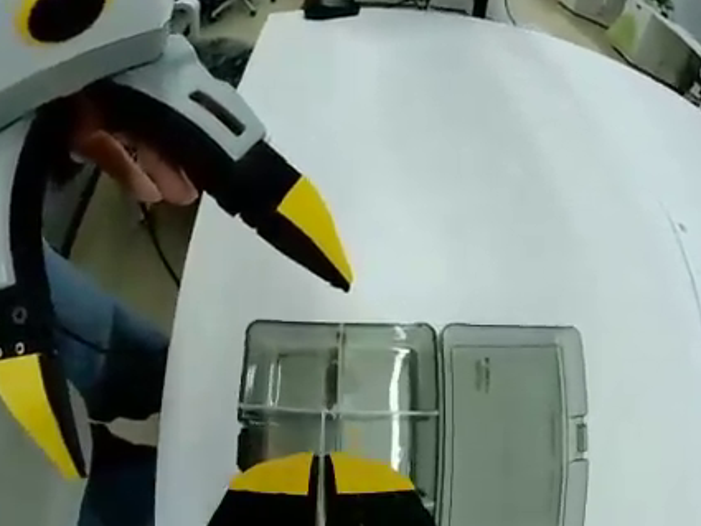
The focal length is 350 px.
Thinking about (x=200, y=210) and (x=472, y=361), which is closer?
(x=472, y=361)

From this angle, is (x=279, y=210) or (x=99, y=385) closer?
(x=279, y=210)

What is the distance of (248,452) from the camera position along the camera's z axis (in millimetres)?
177

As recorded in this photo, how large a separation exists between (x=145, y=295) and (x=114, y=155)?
3.756ft

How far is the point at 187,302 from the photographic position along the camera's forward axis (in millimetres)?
263

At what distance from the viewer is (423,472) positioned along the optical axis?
0.626 feet

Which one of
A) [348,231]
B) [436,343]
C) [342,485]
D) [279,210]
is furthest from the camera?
[348,231]

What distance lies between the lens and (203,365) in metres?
0.239

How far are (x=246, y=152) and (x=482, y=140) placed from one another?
1.025 feet

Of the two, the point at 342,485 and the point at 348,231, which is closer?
the point at 342,485

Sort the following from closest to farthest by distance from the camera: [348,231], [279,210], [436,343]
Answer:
[279,210] → [436,343] → [348,231]

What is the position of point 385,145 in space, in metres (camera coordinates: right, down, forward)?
(0.037, -0.121, 0.344)

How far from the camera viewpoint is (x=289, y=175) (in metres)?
0.128

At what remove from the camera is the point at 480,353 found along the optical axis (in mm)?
218

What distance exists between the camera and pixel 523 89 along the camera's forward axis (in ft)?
1.361

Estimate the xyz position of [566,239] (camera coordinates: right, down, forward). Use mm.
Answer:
(212, -27, 294)

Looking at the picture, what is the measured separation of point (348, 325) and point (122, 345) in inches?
12.36

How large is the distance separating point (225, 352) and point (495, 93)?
0.449 m

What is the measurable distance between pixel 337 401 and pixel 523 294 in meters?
0.175

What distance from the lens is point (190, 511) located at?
0.602ft

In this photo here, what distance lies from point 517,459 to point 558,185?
27.9 centimetres

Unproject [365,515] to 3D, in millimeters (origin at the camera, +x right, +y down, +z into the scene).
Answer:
(5, 57, 65)

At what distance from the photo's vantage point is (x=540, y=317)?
0.257 m
